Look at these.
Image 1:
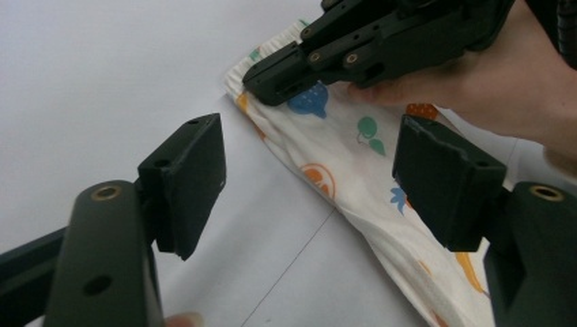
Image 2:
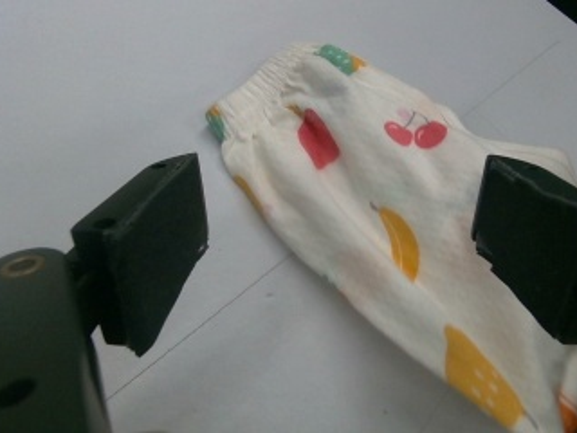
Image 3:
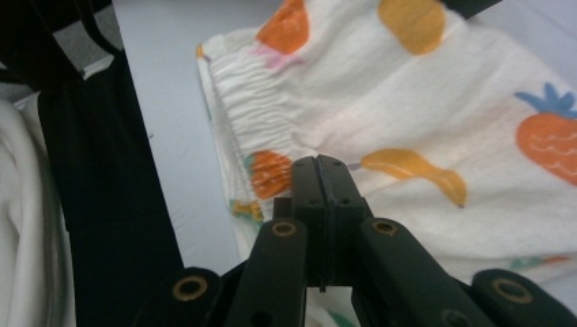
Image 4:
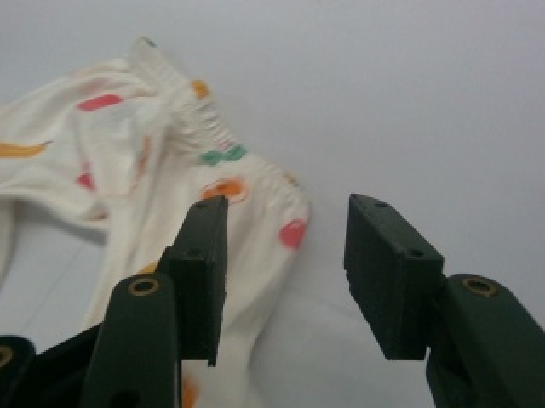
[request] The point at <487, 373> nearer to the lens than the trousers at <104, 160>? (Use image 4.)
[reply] yep
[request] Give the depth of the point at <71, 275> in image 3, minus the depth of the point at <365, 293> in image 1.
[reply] 37 mm
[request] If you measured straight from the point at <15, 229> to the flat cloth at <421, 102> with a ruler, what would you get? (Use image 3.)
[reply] 252 mm
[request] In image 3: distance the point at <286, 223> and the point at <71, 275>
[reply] 203 mm
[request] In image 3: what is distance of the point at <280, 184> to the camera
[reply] 106 mm
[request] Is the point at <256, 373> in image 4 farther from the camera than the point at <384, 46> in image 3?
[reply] yep
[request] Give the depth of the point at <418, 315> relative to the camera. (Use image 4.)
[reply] 77 mm
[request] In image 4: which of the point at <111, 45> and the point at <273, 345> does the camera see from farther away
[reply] the point at <111, 45>
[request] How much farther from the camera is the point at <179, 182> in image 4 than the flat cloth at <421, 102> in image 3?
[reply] 107 mm
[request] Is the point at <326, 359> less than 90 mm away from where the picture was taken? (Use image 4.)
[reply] nope
